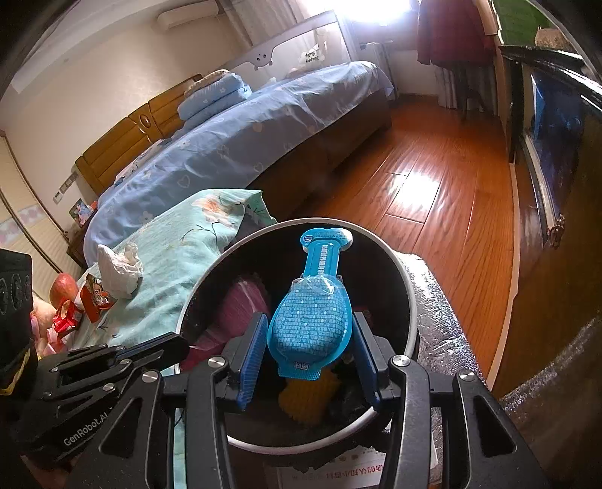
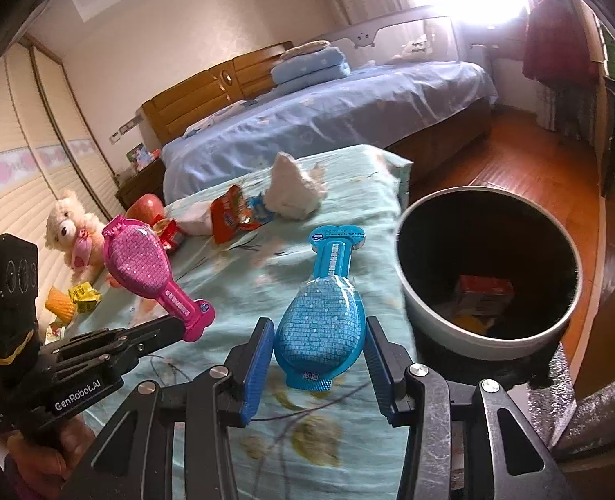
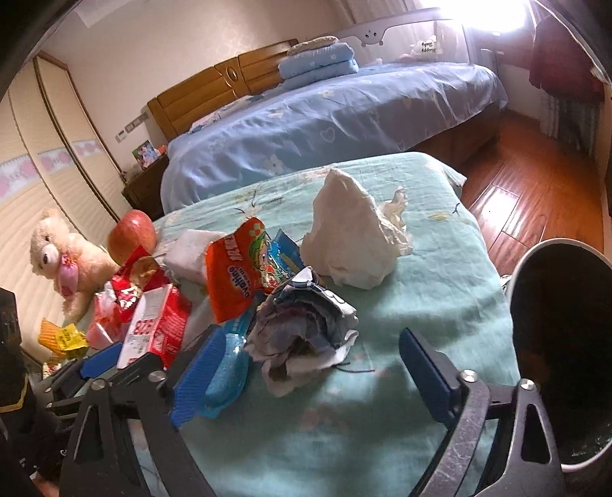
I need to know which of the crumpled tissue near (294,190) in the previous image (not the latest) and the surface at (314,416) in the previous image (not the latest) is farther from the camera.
crumpled tissue near (294,190) in the previous image (not the latest)
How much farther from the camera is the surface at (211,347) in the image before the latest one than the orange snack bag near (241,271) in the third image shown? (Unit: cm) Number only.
2.6
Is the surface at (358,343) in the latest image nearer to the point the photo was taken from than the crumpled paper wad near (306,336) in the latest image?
No.
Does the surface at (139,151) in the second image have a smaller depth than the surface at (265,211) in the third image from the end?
No.
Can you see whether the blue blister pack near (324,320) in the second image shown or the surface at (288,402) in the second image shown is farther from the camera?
surface at (288,402) in the second image shown
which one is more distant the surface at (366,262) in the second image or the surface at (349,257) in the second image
surface at (366,262) in the second image
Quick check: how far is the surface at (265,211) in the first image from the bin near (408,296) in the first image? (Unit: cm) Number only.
35.3
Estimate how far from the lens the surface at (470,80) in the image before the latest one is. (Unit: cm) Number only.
88.2
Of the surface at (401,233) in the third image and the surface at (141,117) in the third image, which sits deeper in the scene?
surface at (141,117) in the third image
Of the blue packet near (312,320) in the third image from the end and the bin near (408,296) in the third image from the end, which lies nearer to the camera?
blue packet
